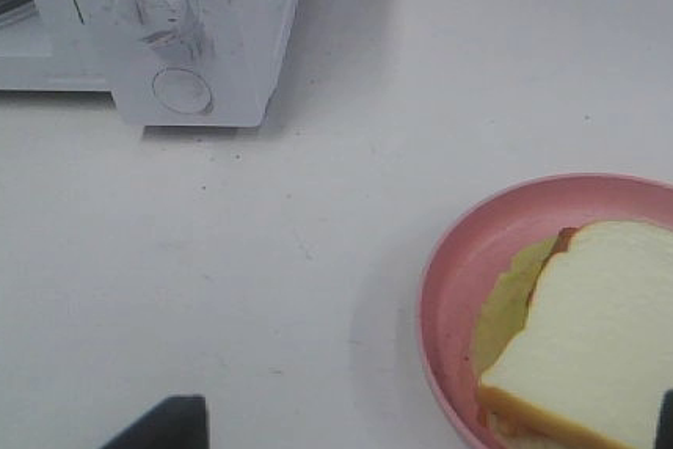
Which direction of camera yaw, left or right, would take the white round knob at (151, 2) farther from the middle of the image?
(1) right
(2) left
(1)
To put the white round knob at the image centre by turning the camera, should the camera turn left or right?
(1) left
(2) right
(1)
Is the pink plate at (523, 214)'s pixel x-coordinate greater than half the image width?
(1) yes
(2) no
(1)
